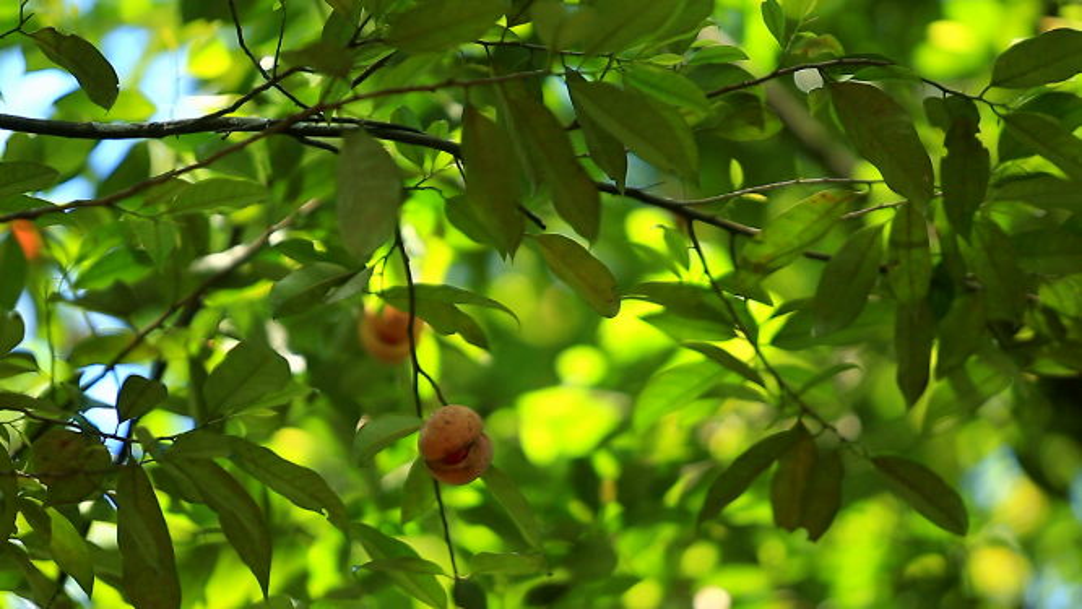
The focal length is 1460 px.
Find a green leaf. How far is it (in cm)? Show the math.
Location: (493, 181)
Endpoints: (475, 107), (512, 255)
Apparent span = √((512 − 475)² + (255 − 107)²) = 153 px
Actual span ≈ 7.7 cm
Depth = focal length × actual span ÷ apparent span = 1460 × 7.7 ÷ 153 = 73.5 cm
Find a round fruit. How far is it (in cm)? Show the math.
Location: (455, 445)
Endpoints: (444, 406), (467, 483)
Apparent span = √((467 − 444)² + (483 − 406)²) = 80 px
Actual span ≈ 4.6 cm
Depth = focal length × actual span ÷ apparent span = 1460 × 4.6 ÷ 80 = 83.9 cm
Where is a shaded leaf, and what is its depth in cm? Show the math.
Location: (366, 194)
Endpoints: (363, 130), (367, 259)
Apparent span = √((367 − 363)² + (259 − 130)²) = 129 px
Actual span ≈ 6.0 cm
Depth = focal length × actual span ÷ apparent span = 1460 × 6.0 ÷ 129 = 67.9 cm
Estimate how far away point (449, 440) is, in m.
0.834
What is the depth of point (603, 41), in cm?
73.1
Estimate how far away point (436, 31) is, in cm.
72.2
